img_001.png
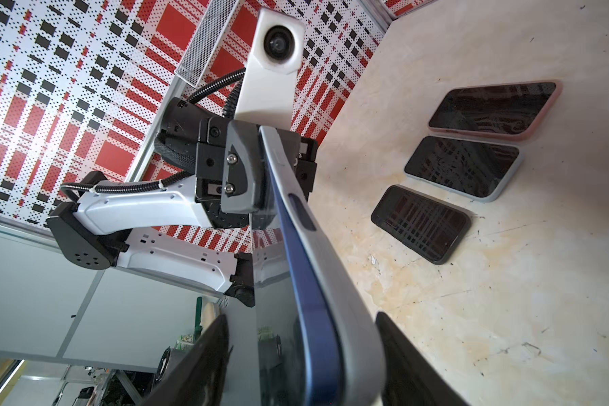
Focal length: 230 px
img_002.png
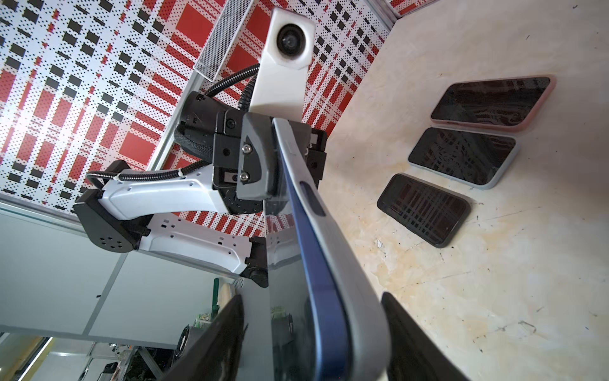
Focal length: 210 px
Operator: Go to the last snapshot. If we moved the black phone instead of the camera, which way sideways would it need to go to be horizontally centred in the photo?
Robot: left
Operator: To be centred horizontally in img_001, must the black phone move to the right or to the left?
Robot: left
